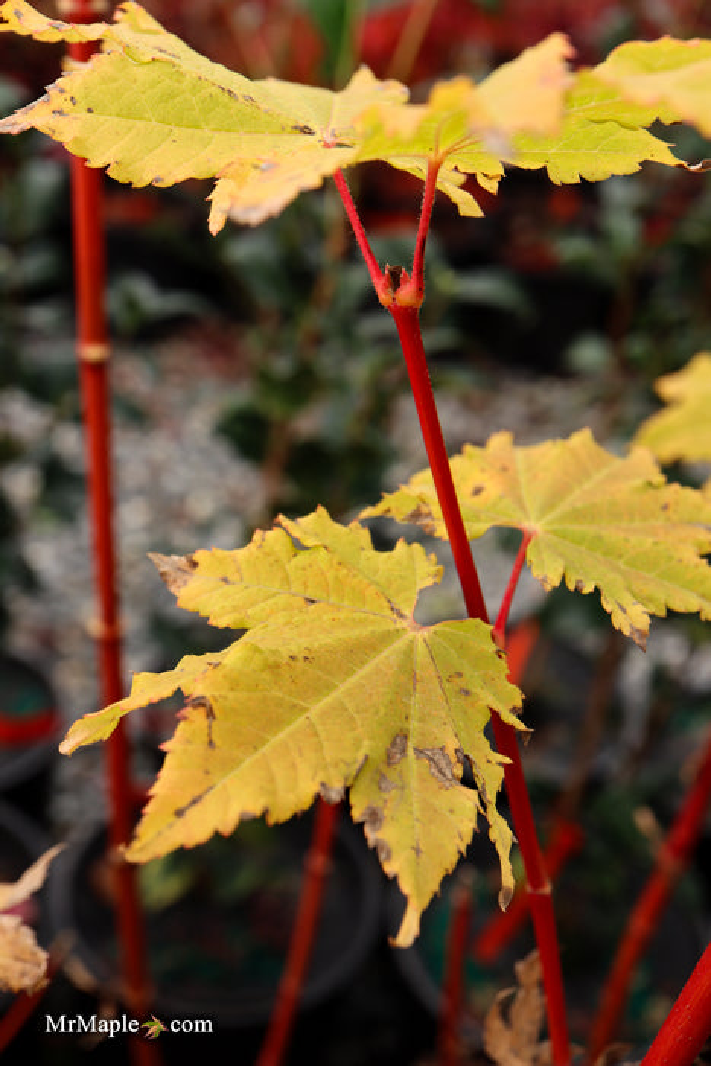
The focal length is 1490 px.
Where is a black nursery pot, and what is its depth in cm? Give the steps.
Pixel: (226, 920)
Edge pixels: (52, 926), (378, 917)
Apparent span = sqrt((378 - 52)^2 + (926 - 917)^2) = 326 px
Real span ≈ 15.4 cm
Depth = focal length * real span / apparent span = 1490 * 15.4 / 326 = 70.4 cm
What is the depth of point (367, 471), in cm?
69.9
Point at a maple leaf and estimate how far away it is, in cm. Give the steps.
Pixel: (326, 705)
Edge pixels: (162, 573), (500, 783)
Apparent span = sqrt((500 - 162)^2 + (783 - 573)^2) = 398 px
Real span ≈ 7.8 cm
Depth = focal length * real span / apparent span = 1490 * 7.8 / 398 = 29.2 cm
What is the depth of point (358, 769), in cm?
28.8
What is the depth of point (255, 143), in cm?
30.1
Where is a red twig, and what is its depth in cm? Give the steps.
Pixel: (104, 548)
Edge pixels: (73, 8), (142, 1059)
Apparent span = sqrt((142 - 73)^2 + (1059 - 8)^2) = 1053 px
Real span ≈ 31.6 cm
Depth = focal length * real span / apparent span = 1490 * 31.6 / 1053 = 44.7 cm
